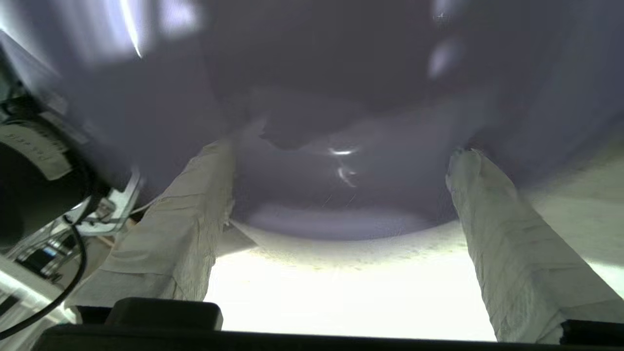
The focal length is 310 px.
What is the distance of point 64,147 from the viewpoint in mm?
256

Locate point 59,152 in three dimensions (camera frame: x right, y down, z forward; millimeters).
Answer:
(-206, -20, 251)

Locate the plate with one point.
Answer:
(341, 72)

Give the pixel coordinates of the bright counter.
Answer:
(341, 291)

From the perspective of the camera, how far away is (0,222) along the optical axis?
0.722 ft

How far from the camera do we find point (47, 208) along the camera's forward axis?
0.812ft

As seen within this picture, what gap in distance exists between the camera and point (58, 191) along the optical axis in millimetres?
253

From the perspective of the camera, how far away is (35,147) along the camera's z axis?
238mm

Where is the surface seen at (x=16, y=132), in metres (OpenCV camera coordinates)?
(-0.225, -0.033, 0.235)

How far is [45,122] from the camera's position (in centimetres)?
25.1

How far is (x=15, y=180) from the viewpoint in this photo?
22.3 cm

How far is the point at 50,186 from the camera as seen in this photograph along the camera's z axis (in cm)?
24.5
